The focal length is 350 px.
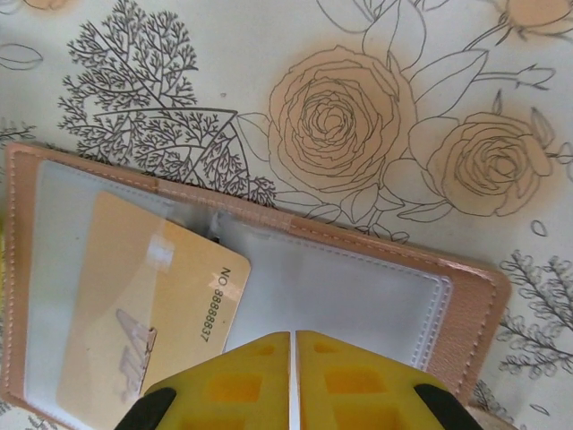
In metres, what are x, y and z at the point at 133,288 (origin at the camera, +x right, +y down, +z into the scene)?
(-0.053, 0.025, 0.118)

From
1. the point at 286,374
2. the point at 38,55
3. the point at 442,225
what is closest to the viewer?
the point at 286,374

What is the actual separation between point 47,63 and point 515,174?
147 millimetres

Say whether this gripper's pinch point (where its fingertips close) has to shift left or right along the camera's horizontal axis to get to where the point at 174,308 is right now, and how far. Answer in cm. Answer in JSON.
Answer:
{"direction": "left", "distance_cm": 3.9}

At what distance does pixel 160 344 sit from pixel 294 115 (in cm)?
8.8

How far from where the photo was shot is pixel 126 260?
117 mm

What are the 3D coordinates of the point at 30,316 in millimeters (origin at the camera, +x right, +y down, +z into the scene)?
(-100, 40, 134)

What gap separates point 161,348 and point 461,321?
9.6cm

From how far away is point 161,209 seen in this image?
11.1 cm

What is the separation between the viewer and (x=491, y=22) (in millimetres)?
84

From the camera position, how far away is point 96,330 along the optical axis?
0.127 metres

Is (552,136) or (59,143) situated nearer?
(552,136)

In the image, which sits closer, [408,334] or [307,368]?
[307,368]

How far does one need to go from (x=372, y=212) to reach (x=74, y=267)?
0.346ft

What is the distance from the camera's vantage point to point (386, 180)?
9.6cm

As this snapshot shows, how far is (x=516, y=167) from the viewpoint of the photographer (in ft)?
0.287

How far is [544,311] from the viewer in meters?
0.091

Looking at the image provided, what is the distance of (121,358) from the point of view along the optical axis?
12.5 cm

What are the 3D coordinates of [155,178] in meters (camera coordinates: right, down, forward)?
(-0.042, -0.011, 0.111)

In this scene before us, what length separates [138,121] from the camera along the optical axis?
0.364 ft

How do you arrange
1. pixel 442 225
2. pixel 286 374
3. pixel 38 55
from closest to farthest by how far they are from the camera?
1. pixel 286 374
2. pixel 442 225
3. pixel 38 55

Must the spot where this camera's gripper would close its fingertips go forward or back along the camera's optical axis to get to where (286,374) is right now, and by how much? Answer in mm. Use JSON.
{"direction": "back", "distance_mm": 24}

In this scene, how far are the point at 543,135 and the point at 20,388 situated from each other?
204 mm

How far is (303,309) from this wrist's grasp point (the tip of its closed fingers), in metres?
0.013

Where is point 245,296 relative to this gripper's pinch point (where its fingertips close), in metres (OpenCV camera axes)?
(-0.015, -0.010, 0.014)

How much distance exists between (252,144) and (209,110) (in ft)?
0.055

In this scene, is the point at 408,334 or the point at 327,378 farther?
the point at 408,334
